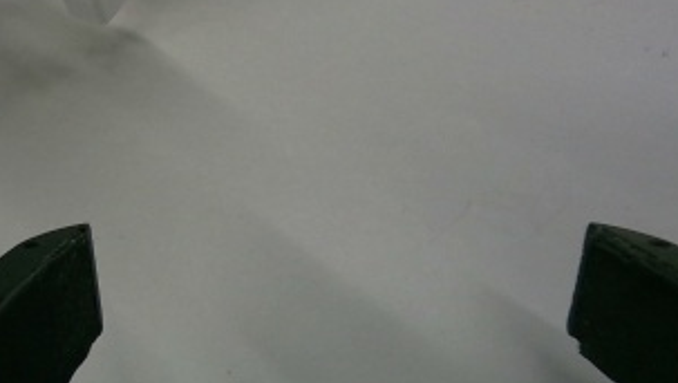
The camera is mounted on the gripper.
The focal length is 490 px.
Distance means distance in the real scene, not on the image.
- point (339, 19) ↔ point (14, 157) distance: 142 mm.
- measured depth of point (115, 19): 228 mm.
- nearer the camera, point (59, 339) or point (339, 19): Point (59, 339).
- point (14, 157) depth from viewpoint: 183 mm.
- point (582, 305) camera range: 83 mm.
- camera depth of point (171, 187): 160 mm.
- point (88, 260) depth estimate: 82 mm.
